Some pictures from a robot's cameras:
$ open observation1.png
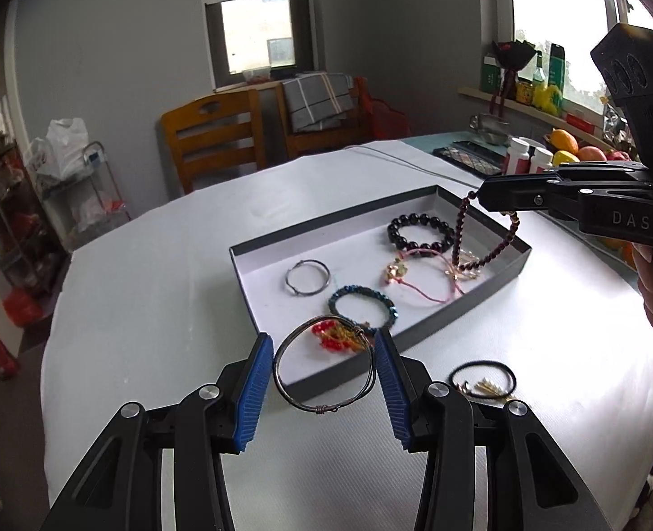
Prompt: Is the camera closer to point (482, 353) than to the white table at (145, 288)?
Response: yes

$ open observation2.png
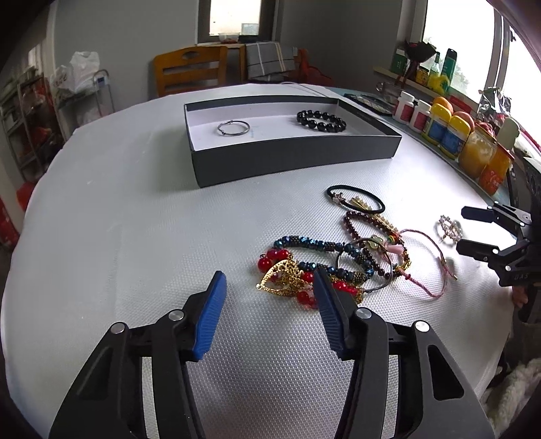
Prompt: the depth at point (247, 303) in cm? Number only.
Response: 12.4

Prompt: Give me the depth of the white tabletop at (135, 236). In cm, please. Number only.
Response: 14.8

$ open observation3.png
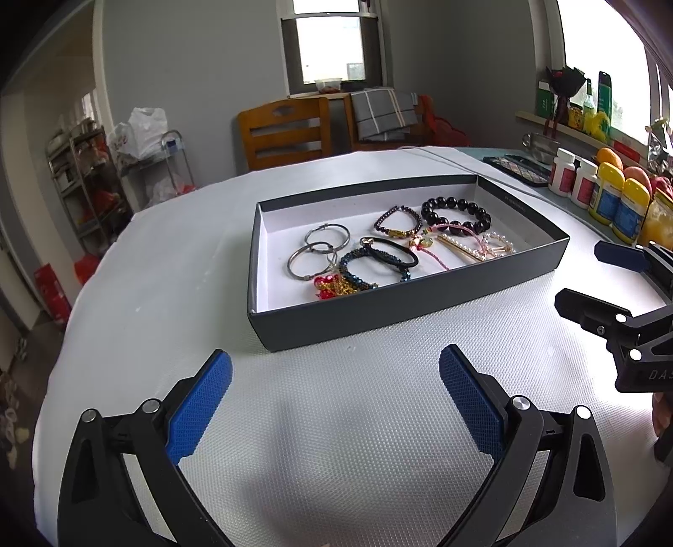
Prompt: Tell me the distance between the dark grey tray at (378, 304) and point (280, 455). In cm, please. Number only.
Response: 10.9

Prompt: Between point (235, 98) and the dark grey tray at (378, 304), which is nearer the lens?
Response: dark grey tray at (378, 304)

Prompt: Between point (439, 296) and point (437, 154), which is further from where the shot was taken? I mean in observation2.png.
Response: point (437, 154)

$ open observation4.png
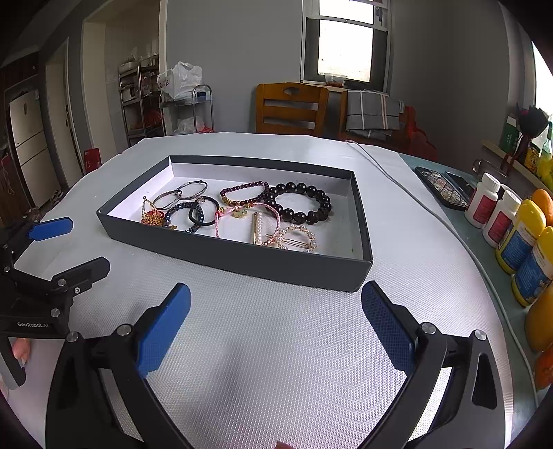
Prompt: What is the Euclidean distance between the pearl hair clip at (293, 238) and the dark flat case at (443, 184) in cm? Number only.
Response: 37.7

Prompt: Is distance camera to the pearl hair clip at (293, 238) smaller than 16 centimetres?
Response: no

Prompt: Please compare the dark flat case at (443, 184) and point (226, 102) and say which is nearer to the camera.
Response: dark flat case at (443, 184)

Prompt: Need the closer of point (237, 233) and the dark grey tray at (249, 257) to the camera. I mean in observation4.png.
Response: dark grey tray at (249, 257)

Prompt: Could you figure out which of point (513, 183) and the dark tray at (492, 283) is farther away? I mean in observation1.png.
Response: dark tray at (492, 283)

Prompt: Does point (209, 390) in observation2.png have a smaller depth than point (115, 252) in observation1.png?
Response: yes

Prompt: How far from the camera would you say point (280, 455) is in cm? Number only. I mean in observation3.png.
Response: 11.6

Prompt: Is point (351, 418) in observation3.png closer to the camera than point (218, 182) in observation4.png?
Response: yes

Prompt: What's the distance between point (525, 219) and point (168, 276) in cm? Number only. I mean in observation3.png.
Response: 41.7

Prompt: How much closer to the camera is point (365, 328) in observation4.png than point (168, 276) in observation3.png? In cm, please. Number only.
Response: 11.0

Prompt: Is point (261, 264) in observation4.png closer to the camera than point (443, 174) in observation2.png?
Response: yes

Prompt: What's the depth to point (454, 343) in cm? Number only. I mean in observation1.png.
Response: 22.2

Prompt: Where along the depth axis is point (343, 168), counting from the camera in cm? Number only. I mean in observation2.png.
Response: 23.8

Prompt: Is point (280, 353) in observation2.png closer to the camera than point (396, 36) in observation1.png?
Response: yes

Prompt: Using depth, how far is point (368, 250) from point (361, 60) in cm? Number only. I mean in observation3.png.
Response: 136.3

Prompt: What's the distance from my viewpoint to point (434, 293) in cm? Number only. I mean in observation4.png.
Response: 16.2

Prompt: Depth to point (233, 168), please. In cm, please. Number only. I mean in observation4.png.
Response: 30.5

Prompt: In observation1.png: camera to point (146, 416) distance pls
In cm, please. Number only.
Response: 6.2

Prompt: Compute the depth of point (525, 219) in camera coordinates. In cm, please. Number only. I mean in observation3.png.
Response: 23.5

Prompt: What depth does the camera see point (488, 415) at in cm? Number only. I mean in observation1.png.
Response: 6.7

